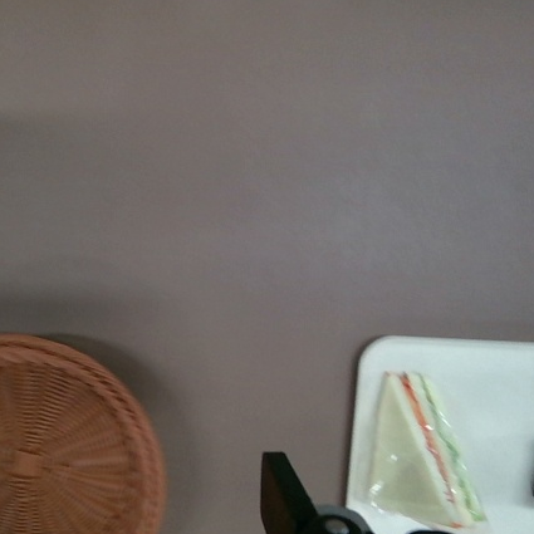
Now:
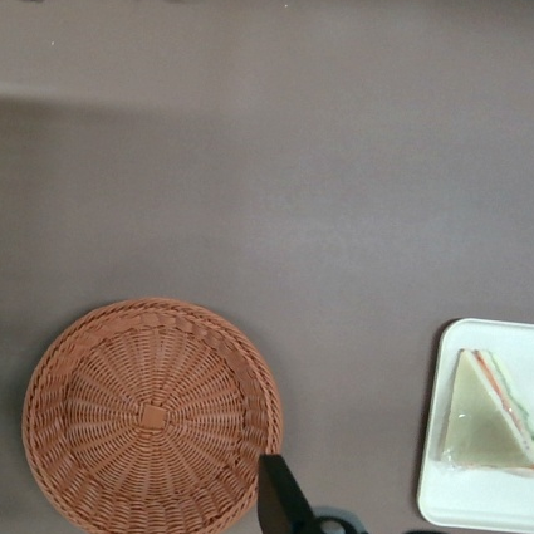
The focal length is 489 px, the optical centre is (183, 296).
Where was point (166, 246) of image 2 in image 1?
[31, 271]
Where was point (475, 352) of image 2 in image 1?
[402, 376]
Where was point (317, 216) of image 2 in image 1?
[202, 226]
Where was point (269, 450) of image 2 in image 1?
[150, 503]
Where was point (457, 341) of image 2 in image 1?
[381, 362]
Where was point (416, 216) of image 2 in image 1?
[322, 218]
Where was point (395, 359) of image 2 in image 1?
[307, 388]
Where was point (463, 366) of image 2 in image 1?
[387, 393]
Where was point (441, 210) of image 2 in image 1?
[352, 209]
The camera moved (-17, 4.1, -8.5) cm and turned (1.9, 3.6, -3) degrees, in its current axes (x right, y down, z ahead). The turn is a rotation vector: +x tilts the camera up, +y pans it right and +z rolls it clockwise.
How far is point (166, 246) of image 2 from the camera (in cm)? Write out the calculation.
Same point in image 1: (31, 271)
Lens distortion: small
With the camera's turn undone = (31, 271) rotated by (-1.9, -3.6, 3) degrees = (-2, 278)
Disparity in x = -2 - 166 = -168 px
Pixels from centre = -2 - 183 = -185 px
Depth = (focal length · move right - pixels from centre · move ahead) / disparity = (489 · (-17) - (-185) · (-8.5)) / (-168) = (-8313 - 1572.5) / (-168) = -9885.5 / (-168) = 58.8 cm
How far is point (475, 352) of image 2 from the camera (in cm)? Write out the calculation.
Same point in image 1: (402, 376)
Lens distortion: small
With the camera's turn undone = (402, 376) rotated by (-1.9, -3.6, 3) degrees = (363, 401)
Disparity in x = 363 - 475 = -112 px
Pixels from centre = 363 - 183 = 180 px
Depth = (focal length · move right - pixels from centre · move ahead) / disparity = (489 · (-17) - 180 · (-8.5)) / (-112) = (-8313 - (-1530)) / (-112) = -6783 / (-112) = 60.6 cm
